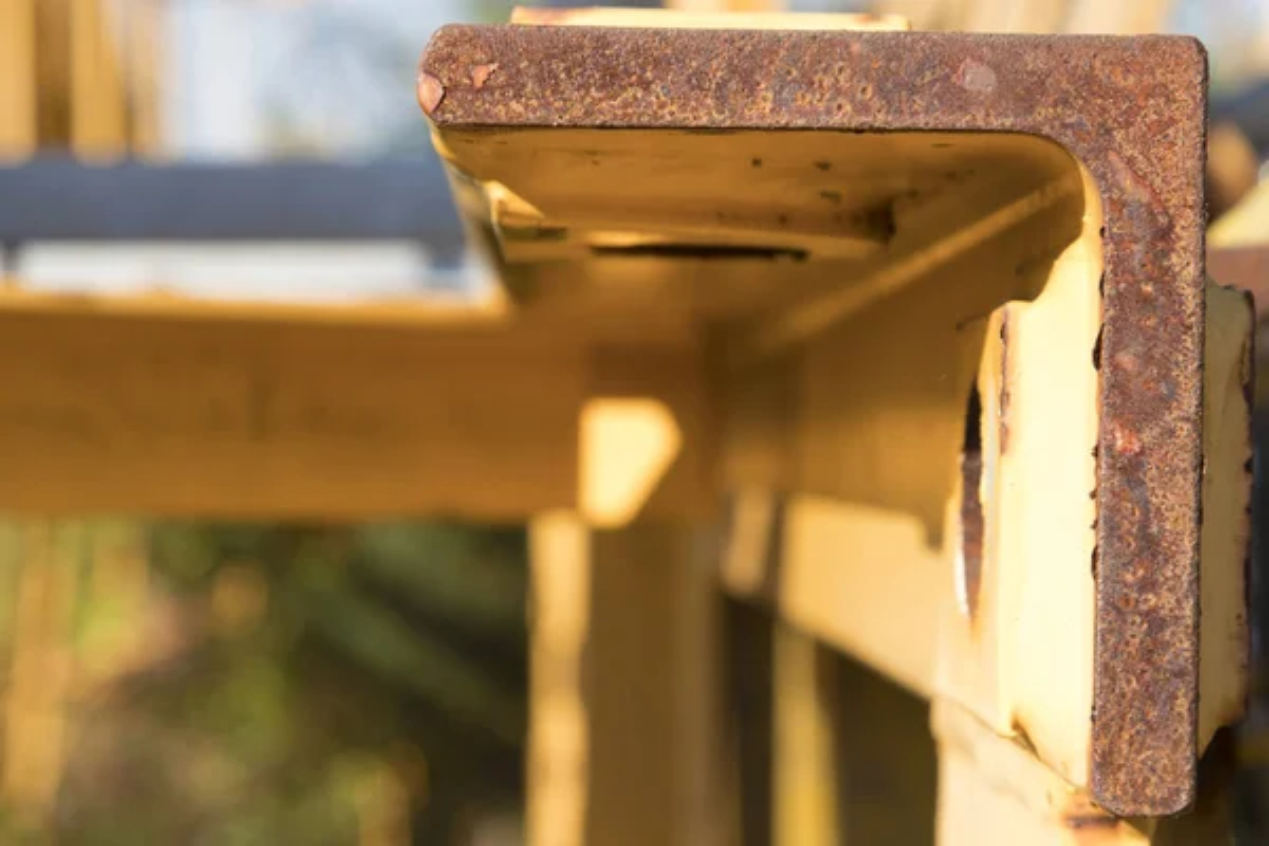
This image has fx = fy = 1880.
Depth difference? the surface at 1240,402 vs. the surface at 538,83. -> 4.6 centimetres.
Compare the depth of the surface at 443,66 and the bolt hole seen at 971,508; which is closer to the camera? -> The surface at 443,66.
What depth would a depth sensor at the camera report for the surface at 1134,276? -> That's 21.9 centimetres.
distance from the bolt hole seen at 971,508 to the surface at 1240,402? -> It's about 4.0 centimetres.
